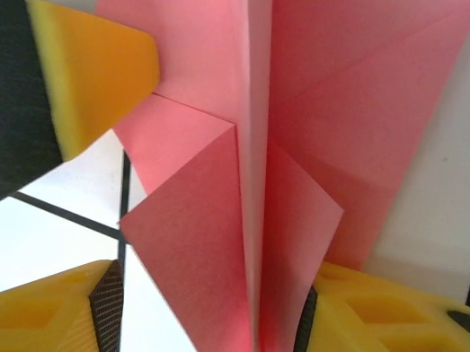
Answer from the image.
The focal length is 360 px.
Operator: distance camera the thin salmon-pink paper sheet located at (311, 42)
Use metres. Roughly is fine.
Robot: 0.08
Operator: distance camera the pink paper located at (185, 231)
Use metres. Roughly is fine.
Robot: 0.07
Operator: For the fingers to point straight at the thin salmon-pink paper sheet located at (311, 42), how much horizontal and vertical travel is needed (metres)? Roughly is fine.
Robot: 0.03 right / 0.06 up
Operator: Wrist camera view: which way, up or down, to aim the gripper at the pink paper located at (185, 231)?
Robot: up
